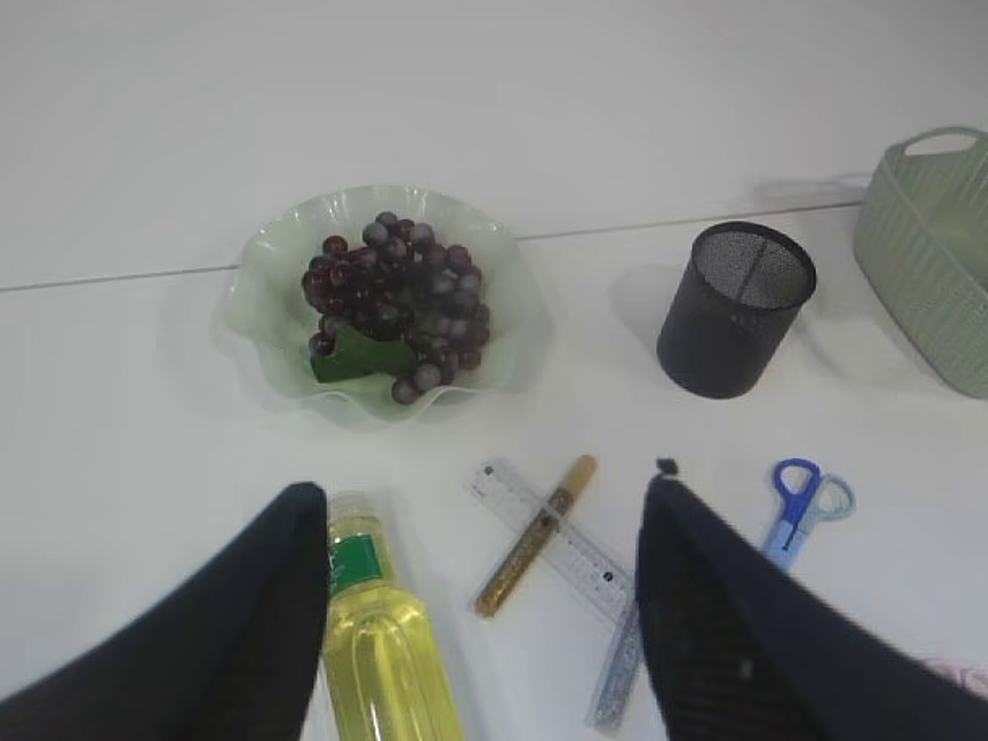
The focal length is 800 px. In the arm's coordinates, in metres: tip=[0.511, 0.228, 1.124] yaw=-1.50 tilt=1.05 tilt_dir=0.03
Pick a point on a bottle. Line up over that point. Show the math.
Bottle: at (387, 675)
Spot straight below the gripper: below the picture
Error right in the picture ≈ -0.018 m
Error up in the picture ≈ 0.066 m
Picture right, in the arm's axes = (cos(yaw), sin(yaw)) = (cos(-1.50), sin(-1.50)) = (0.071, -0.997)
Picture up, in the arm's axes = (-sin(yaw), cos(yaw)) = (0.997, 0.071)
Move = error right * picture right + error up * picture up = -0.018 * (0.071, -0.997) + 0.066 * (0.997, 0.071) = (0.065, 0.023) m
Goal = tip + move = (0.511, 0.228) + (0.065, 0.023) = (0.576, 0.251) m
Distance to move = sqrt(0.065^2 + 0.023^2) = 0.069 m
Lined up already (within 0.02 m)? 0.069 >= 0.02, so no
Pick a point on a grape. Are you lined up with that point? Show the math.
Grape: at (405, 392)
Spot straight below the gripper: below the picture
Error right in the picture ≈ -0.021 m
Error up in the picture ≈ 0.256 m
Picture right, in the arm's axes = (cos(yaw), sin(yaw)) = (cos(-1.50), sin(-1.50)) = (0.071, -0.997)
Picture up, in the arm's axes = (-sin(yaw), cos(yaw)) = (0.997, 0.071)
Move = error right * picture right + error up * picture up = -0.021 * (0.071, -0.997) + 0.256 * (0.997, 0.071) = (0.254, 0.039) m
Goal = tip + move = (0.511, 0.228) + (0.254, 0.039) = (0.765, 0.267) m
Distance to move = sqrt(0.254^2 + 0.039^2) = 0.257 m
Lined up (within 0.02 m)? 0.257 >= 0.02, so no
